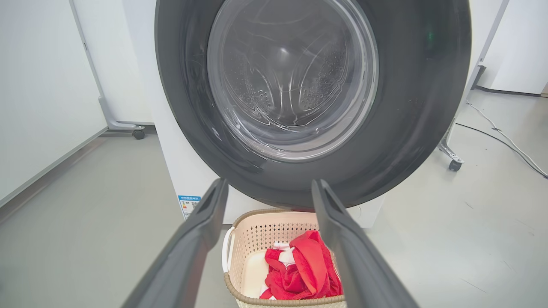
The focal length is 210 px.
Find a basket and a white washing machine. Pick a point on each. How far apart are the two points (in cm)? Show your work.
Basket: pixel (263, 227), depth ≈ 52.8 cm
White washing machine: pixel (303, 89), depth ≈ 45.2 cm
Gap in the image plane ≈ 33.8 cm
Depth gap = 52.8 - 45.2 = 7.6 cm
Total distance = √(gap in the image plane² + depth gap²) = √(33.8² + 7.6²) = 34.6 cm
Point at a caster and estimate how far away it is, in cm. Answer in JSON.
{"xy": [138, 134], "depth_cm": 109.2}
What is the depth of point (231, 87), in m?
0.441
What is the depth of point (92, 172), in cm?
83.5
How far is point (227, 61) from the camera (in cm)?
41.4
